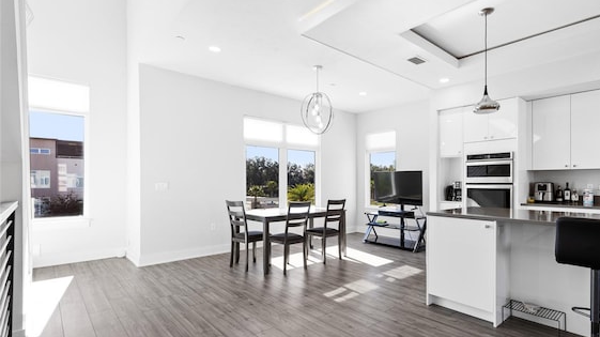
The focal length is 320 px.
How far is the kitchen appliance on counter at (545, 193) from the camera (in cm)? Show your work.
Edges: (533, 192), (554, 192)
Real span: about 30.1 cm
Apparent span = 554 - 533 = 21 px
Distance = focal length * real span / apparent span = 320 * 30.1 / 21 = 458.7 cm
